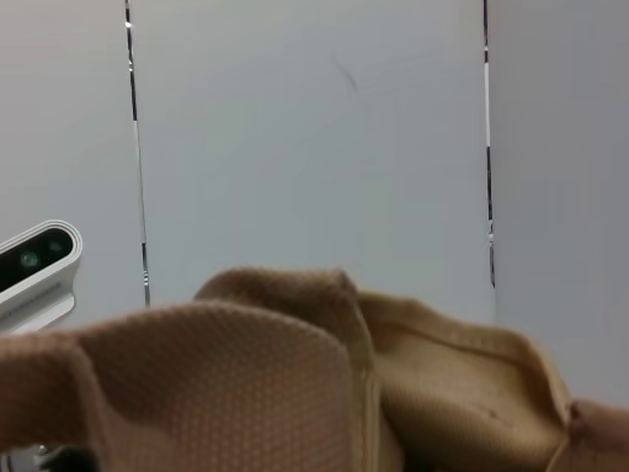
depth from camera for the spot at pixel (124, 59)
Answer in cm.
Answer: Estimated at 74.6 centimeters.
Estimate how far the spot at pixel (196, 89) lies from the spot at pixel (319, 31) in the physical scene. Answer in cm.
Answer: The distance is about 14.6 centimeters.
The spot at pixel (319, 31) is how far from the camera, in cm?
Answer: About 79.7 centimeters.
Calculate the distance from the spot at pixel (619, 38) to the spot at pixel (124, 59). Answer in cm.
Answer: 46.5 centimeters or so.
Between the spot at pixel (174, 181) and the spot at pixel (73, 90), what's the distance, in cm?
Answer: It comes to 13.2 centimeters.
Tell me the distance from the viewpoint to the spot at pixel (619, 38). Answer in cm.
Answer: About 67.6 centimeters from the camera.
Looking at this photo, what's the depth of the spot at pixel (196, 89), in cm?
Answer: Estimated at 76.8 centimeters.
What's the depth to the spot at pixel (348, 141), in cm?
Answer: About 81.7 centimeters from the camera.
